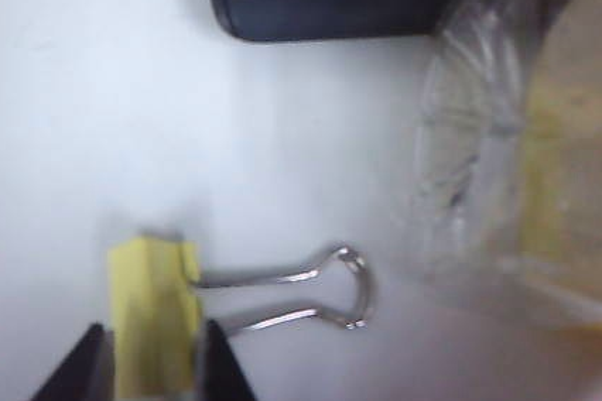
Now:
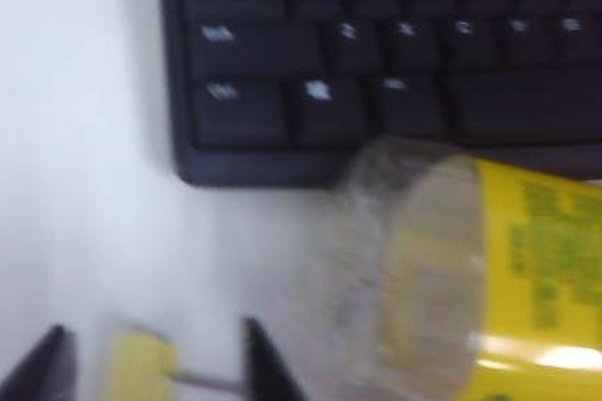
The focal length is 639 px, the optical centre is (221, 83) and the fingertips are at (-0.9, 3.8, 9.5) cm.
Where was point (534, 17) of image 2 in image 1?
out of view
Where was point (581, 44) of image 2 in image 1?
out of view
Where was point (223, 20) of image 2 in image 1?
out of view
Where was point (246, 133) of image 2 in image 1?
out of view
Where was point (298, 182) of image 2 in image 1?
[387, 26]
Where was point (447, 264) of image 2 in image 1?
out of view
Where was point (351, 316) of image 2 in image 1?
[470, 191]
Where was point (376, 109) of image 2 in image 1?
out of view
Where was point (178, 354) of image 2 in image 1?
[203, 253]
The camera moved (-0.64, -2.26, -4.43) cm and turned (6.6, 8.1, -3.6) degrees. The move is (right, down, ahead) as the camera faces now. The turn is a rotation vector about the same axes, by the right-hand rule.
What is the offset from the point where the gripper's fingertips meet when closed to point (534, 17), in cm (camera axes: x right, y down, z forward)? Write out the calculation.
In image 1: out of view, so can't triangulate
Depth by eye ≈ 20.5 cm
Right of the camera = (x - centre x) · depth / focal length = (534 - 221) · 20.5 / 639 = 10.0 cm
Down from the camera = (y - centre y) · depth / focal length = (17 - 83) · 20.5 / 639 = -2.1 cm
Offset = (right, down, depth) - fingertips = (10.0, -2.1, 20.5) - (-0.9, 3.8, 9.5) = (10.9, -5.9, 11.0) cm
Between the fingers? no
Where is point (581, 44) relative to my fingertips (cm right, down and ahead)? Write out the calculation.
In image 1: out of view, so can't triangulate
Depth by eye ≈ 20.3 cm
Right of the camera = (x - centre x) · depth / focal length = (581 - 221) · 20.3 / 639 = 11.4 cm
Down from the camera = (y - centre y) · depth / focal length = (44 - 83) · 20.3 / 639 = -1.2 cm
Offset = (right, down, depth) - fingertips = (11.4, -1.2, 20.3) - (-0.9, 3.8, 9.5) = (12.3, -5.0, 10.8) cm
Between the fingers? no
